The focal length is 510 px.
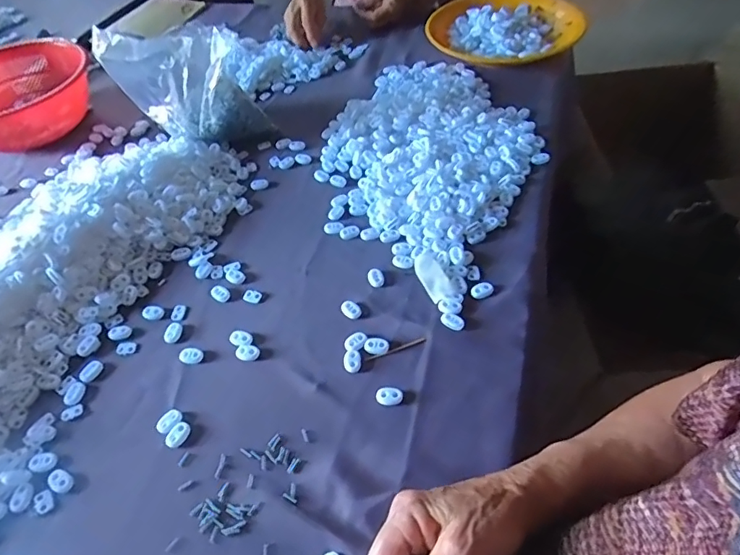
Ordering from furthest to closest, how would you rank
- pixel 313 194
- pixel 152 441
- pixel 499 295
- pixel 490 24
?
pixel 490 24, pixel 313 194, pixel 499 295, pixel 152 441

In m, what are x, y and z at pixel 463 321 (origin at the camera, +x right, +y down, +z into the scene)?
(0.089, 0.042, 0.487)

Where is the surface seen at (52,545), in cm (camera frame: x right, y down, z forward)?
(-24.4, 20.6, 38.5)

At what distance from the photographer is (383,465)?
405 millimetres

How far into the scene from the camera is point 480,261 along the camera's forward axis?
1.760ft

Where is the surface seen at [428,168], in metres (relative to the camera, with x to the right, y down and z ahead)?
(0.071, -0.134, 0.622)

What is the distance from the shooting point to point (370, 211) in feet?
1.96

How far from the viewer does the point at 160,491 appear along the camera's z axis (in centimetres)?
40.6

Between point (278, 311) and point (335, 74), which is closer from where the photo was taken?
point (278, 311)

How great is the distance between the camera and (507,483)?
0.33 m

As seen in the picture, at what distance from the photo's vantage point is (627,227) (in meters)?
0.74

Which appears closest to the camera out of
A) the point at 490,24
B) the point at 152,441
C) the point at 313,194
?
the point at 152,441

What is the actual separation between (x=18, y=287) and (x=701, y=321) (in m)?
0.80

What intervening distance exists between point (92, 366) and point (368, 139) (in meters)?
0.43

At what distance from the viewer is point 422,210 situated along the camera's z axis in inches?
22.77

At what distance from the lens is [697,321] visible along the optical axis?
66.3cm

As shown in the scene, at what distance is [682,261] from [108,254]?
0.71 metres

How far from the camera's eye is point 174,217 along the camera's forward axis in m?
0.59

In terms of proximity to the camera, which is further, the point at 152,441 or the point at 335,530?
the point at 152,441

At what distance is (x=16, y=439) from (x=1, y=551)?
95 millimetres

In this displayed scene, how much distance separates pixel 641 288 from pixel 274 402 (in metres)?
0.52

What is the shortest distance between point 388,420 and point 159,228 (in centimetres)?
34.2

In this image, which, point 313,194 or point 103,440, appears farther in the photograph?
point 313,194
